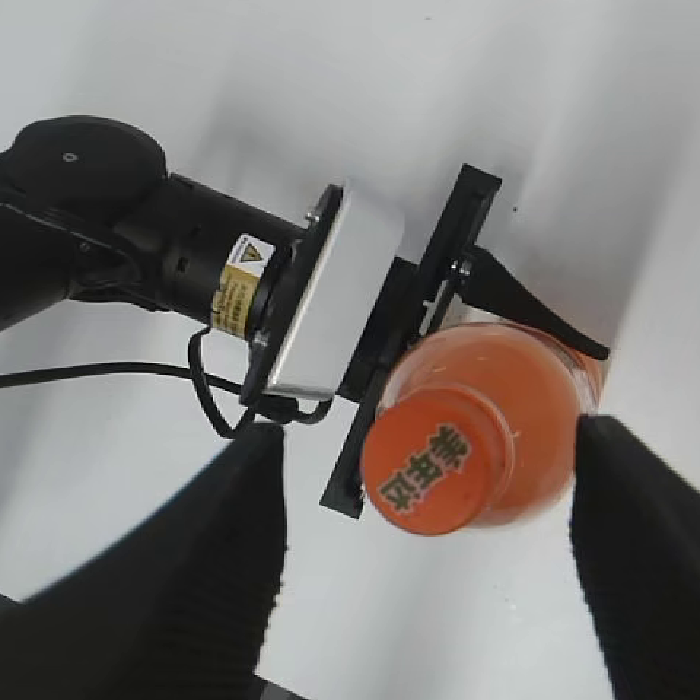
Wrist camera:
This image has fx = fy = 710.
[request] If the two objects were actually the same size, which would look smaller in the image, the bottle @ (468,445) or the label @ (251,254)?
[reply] The label.
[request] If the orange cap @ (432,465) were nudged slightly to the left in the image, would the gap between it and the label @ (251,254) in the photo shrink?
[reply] Yes.
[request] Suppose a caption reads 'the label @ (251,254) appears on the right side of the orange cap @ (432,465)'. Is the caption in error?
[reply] Yes.
